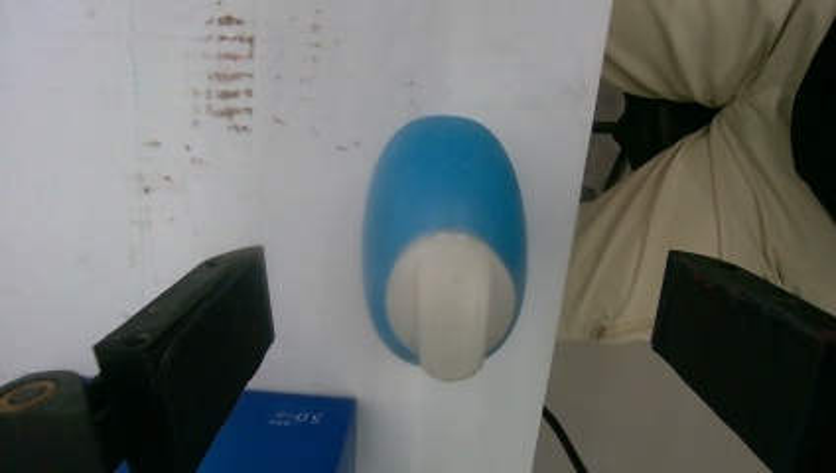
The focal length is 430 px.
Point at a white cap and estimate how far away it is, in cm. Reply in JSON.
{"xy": [450, 296], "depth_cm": 10.1}
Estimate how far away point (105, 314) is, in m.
0.31
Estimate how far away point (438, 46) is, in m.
0.27
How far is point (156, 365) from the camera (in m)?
0.06
